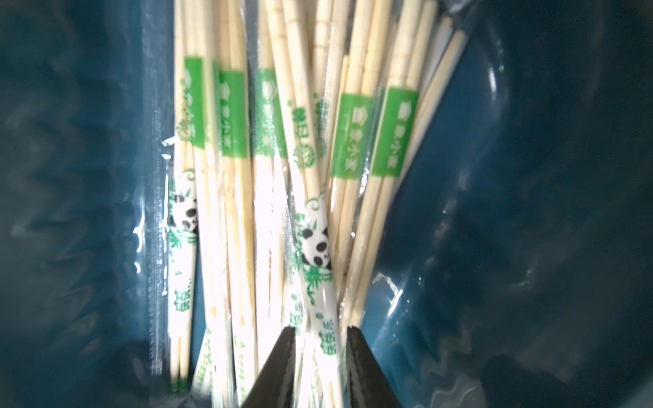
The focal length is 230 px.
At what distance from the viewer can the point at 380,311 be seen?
11.8cm

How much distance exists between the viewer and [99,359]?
0.123 meters

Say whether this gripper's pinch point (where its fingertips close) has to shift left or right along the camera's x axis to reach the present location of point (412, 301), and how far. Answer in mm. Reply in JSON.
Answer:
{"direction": "right", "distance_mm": 45}

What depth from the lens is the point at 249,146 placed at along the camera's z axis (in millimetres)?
85

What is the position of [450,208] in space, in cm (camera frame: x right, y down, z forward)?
(5.5, 0.1, 9.7)

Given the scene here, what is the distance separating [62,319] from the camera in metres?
0.102

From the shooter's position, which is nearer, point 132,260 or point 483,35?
point 483,35

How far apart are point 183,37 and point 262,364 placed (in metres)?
0.134

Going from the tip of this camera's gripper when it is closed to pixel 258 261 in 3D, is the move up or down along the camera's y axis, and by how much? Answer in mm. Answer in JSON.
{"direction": "up", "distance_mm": 28}

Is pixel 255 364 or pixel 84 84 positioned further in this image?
pixel 255 364

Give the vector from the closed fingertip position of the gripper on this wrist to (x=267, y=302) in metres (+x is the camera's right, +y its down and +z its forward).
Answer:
(-0.025, -0.009, 0.009)

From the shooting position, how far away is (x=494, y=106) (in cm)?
8.2

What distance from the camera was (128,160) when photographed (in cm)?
9.5

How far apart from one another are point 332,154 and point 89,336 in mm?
147

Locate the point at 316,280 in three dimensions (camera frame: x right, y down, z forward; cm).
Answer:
(-0.1, 2.8, 9.0)

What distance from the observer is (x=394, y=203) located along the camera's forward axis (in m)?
0.099

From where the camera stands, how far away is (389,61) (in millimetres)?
73

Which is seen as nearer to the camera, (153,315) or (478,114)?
(478,114)

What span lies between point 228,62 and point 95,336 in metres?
0.142

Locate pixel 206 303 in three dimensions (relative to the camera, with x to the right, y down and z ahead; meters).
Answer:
(-0.053, 0.043, 0.107)

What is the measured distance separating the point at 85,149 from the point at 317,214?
9.2 centimetres

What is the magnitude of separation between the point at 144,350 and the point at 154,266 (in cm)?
5.5

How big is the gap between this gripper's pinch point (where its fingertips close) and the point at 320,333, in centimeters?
0.1

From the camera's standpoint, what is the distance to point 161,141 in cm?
9.2

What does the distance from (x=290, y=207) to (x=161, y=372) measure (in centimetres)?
12.9
